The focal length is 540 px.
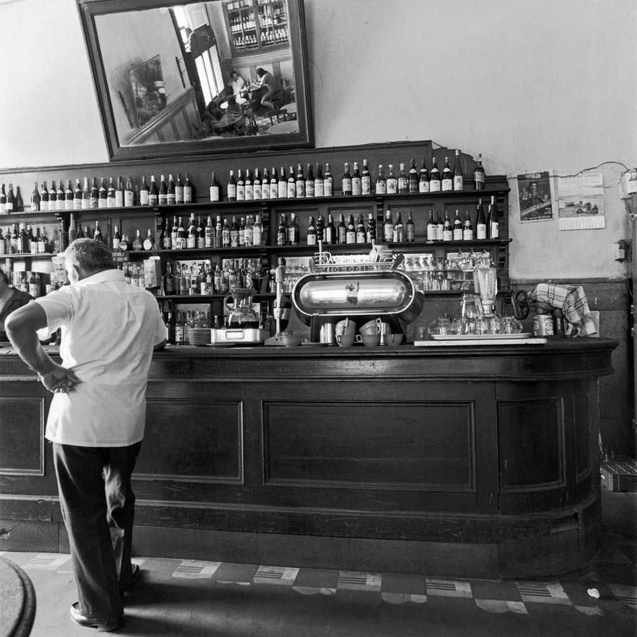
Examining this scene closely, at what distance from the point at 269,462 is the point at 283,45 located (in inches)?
159

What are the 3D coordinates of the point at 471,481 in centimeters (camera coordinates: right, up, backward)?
(69, -73, -242)

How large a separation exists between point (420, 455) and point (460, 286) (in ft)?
8.68

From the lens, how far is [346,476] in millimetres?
2523

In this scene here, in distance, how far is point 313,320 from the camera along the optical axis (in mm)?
2971

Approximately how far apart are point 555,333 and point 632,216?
4.00 ft

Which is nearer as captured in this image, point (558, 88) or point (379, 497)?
point (379, 497)

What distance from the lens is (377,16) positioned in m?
5.29

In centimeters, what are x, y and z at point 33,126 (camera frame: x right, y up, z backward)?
(-314, 211, -594)

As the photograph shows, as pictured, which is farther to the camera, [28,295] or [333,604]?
[28,295]

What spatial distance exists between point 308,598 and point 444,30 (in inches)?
199

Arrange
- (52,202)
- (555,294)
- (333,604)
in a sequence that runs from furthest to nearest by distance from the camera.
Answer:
(52,202) → (555,294) → (333,604)

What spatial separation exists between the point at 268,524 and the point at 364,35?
4.70 metres

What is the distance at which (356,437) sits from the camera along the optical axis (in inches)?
99.3

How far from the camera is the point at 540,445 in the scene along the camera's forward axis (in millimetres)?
2455

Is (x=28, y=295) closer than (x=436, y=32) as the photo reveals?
Yes

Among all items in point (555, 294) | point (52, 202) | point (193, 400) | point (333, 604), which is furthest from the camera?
point (52, 202)

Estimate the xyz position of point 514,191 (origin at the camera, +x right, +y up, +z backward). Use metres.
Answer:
(1.81, 1.17, -5.00)

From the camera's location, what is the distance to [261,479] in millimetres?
2582

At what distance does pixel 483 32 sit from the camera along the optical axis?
511cm

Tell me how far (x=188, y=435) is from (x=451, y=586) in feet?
4.58

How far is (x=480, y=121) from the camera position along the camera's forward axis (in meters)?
5.07

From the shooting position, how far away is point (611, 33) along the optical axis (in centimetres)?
493
